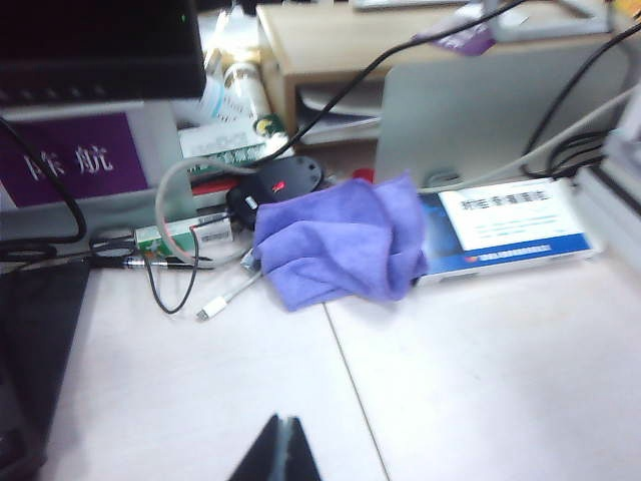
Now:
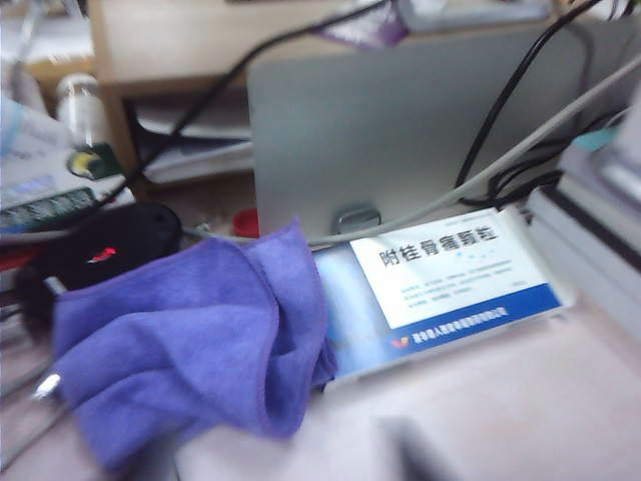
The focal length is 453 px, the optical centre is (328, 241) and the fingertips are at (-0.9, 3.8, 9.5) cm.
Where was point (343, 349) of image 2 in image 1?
[431, 259]
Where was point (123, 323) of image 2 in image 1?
[298, 225]
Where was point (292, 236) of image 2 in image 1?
[404, 183]
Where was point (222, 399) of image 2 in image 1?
[359, 273]
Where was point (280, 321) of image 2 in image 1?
[393, 235]
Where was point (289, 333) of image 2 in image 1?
[398, 243]
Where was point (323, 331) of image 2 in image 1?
[421, 242]
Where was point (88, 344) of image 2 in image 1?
[278, 235]
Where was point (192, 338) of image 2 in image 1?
[339, 239]
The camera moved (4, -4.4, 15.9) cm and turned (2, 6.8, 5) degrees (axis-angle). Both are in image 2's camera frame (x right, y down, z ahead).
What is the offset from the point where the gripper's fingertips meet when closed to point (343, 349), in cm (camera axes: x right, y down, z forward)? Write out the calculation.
In image 1: (431, 259)
Lens distortion: small
With the camera's turn undone = (431, 259) rotated by (-2, -6.8, -5) degrees = (378, 268)
Disparity in y = 268 - 349 = -81 px
Pixels from centre = 268 - 241 = 27 px
Depth = (focal length × move down - pixels from centre × move ahead) / disparity = (453 × (-4.4) - 27 × 15.9) / (-81) = (-1993.2 - 429.3) / (-81) = -2422.5 / (-81) = 29.9 cm
Right of the camera = (x - centre x) × depth / focal length = (343 - 328) × 29.9 / 453 = 1.0 cm
Down from the camera = (y - centre y) × depth / focal length = (349 - 241) × 29.9 / 453 = 7.1 cm
From the fingertips = (right, down, depth) - fingertips = (1.0, 7.1, 29.9) - (-0.9, 3.8, 9.5) = (1.9, 3.3, 20.4) cm
Would closing now pinch that exact spot? no
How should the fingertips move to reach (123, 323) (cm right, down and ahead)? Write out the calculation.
In image 1: (298, 225)
Lens distortion: small
With the camera's turn undone = (298, 225) rotated by (-2, -6.8, -5) degrees = (243, 246)
Disparity in x = 243 - 123 = 120 px
Pixels from centre = 243 - 328 = -85 px
Depth = (focal length × move right - pixels from centre × move ahead) / disparity = (453 × 4 - (-85) × 15.9) / 120 = (1812 - (-1351.5)) / 120 = 3163.5 / 120 = 26.4 cm
Right of the camera = (x - centre x) × depth / focal length = (123 - 328) × 26.4 / 453 = -11.9 cm
Down from the camera = (y - centre y) × depth / focal length = (323 - 241) × 26.4 / 453 = 4.8 cm
From the fingertips = (right, down, depth) - fingertips = (-11.9, 4.8, 26.4) - (-0.9, 3.8, 9.5) = (-11.0, 1.0, 16.9) cm
Would closing now pinch that exact spot? no
